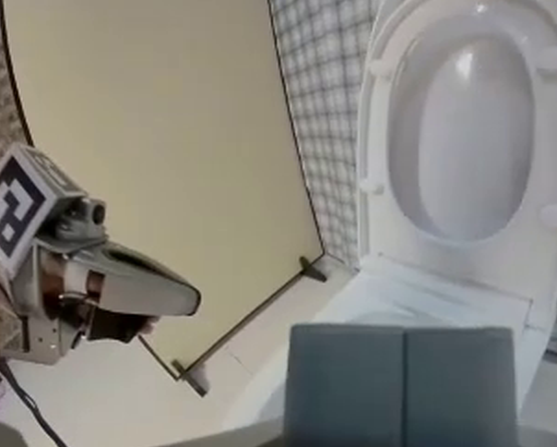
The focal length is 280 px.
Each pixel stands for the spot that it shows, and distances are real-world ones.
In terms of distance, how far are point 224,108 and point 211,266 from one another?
581 millimetres

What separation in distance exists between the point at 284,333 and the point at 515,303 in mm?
896

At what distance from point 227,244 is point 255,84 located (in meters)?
0.624

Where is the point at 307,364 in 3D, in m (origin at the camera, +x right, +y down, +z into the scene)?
(0.005, 0.033, 0.062)

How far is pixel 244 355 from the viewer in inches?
40.59

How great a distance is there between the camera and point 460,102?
0.354 meters

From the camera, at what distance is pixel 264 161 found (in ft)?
3.911

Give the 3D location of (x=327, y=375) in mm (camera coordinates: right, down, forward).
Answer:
(9, 35, 59)

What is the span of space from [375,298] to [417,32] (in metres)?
0.438

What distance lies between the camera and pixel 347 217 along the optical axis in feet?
3.570

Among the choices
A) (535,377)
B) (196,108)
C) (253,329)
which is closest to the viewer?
(535,377)

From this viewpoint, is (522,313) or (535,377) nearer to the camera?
(522,313)

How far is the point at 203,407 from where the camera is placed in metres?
0.877

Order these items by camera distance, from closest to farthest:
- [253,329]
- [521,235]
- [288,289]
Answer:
1. [521,235]
2. [253,329]
3. [288,289]

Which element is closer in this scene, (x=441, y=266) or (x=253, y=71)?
(x=441, y=266)

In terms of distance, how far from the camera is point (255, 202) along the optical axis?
3.917 feet

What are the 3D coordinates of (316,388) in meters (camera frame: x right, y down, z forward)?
(0.007, 0.038, 0.058)

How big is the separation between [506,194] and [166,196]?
3.233 ft

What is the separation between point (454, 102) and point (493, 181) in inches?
5.50

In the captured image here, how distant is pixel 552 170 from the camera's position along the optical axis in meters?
0.227

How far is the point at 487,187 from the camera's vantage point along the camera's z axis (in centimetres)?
34.5

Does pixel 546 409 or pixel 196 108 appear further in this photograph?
pixel 196 108

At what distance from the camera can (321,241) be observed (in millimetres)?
1408
